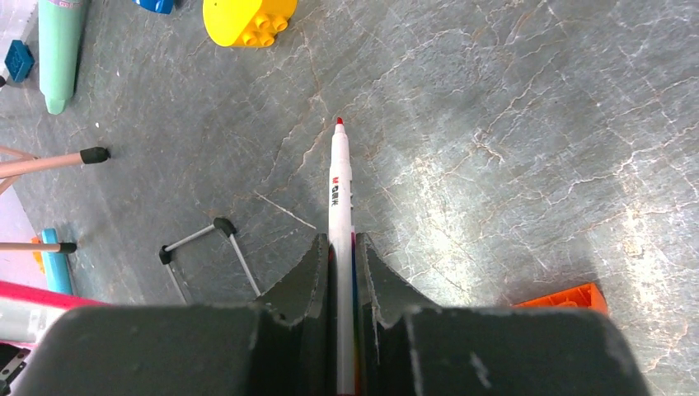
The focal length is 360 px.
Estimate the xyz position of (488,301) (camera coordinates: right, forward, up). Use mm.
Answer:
(89, 224, -64)

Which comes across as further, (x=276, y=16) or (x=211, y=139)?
(x=211, y=139)

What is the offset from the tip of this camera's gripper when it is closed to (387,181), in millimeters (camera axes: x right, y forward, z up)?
(27, 89, 29)

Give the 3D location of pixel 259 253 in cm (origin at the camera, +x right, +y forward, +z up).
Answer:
(-8.4, 33.7, -5.1)

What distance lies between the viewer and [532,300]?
20.7 cm

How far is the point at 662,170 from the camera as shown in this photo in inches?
6.25

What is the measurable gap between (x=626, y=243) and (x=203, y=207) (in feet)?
1.129

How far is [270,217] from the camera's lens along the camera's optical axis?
1.025 ft

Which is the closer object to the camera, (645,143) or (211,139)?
(645,143)

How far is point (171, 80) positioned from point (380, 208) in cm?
23.7

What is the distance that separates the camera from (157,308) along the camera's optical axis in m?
0.033

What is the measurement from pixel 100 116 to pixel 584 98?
491mm

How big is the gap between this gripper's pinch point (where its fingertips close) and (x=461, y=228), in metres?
0.100

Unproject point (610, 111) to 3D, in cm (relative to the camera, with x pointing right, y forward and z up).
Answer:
(12.1, 16.2, 4.0)

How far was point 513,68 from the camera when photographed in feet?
0.585

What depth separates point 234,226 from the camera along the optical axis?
1.134ft

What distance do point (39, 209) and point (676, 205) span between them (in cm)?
88.7

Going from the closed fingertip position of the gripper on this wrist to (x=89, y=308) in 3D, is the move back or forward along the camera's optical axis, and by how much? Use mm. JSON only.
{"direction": "back", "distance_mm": 115}

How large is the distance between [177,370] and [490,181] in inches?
7.80

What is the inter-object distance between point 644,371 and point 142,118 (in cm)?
45.8

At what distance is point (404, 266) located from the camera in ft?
0.824

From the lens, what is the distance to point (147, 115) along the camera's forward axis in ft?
1.216

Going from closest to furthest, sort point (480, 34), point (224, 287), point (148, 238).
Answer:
point (480, 34) → point (224, 287) → point (148, 238)

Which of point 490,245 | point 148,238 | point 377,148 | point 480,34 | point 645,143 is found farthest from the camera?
point 148,238

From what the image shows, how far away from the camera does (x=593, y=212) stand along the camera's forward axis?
7.03 inches

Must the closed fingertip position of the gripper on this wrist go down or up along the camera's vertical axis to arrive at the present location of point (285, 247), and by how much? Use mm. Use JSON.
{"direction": "down", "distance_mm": 25}

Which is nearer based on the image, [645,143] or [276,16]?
[645,143]
